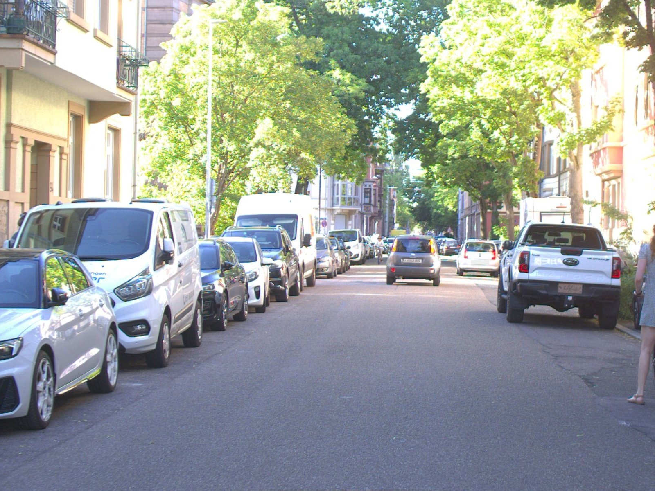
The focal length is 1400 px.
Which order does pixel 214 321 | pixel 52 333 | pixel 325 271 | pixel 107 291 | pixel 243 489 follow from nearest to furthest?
pixel 243 489 → pixel 52 333 → pixel 107 291 → pixel 214 321 → pixel 325 271

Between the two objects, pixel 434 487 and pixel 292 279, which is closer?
pixel 434 487

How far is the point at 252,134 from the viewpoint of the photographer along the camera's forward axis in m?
53.6

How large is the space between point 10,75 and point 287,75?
97.3 feet

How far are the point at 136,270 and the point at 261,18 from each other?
4225cm

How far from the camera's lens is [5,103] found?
2476 centimetres

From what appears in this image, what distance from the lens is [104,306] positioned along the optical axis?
13099mm

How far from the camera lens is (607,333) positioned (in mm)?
23305

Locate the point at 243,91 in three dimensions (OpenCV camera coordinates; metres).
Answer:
(-3.36, -6.13, 56.24)

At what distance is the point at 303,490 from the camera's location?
8.47 m

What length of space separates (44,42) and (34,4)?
626mm

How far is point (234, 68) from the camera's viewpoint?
5348 cm

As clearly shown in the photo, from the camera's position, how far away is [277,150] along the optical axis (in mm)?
52275

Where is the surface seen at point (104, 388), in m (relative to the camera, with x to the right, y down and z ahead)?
(-2.15, 1.37, 13.55)

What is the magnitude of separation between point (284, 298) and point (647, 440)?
21619mm

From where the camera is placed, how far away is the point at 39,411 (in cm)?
1082

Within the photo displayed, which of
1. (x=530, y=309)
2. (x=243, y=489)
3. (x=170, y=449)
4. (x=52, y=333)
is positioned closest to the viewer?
(x=243, y=489)

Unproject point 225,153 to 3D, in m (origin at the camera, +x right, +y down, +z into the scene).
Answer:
(-3.94, -3.55, 54.23)

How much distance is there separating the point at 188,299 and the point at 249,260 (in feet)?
25.6

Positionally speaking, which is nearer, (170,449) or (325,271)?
(170,449)

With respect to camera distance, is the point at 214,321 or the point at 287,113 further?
the point at 287,113

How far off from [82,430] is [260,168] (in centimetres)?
4292

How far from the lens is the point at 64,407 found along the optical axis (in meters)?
11.6
